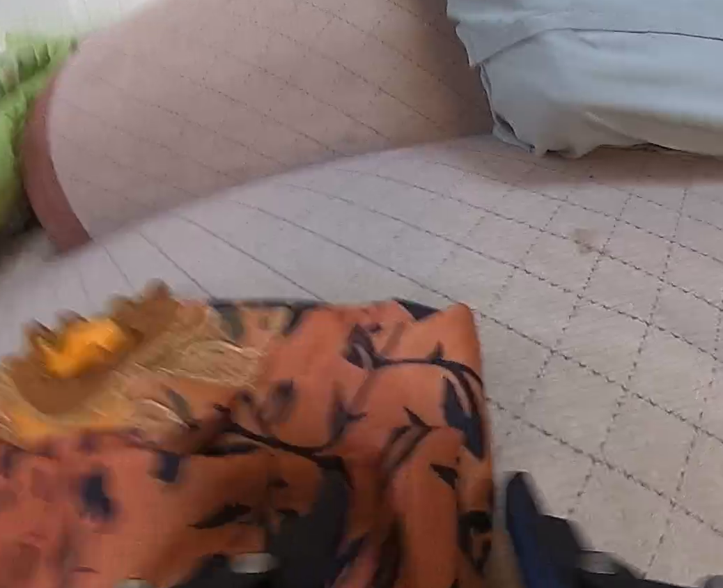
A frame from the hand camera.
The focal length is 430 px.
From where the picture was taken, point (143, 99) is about 0.33m away.
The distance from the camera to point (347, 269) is 0.24m.
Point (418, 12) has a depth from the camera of 0.29m.
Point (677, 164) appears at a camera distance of 0.25m.
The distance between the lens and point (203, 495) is 0.11m.
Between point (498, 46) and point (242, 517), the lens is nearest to point (242, 517).
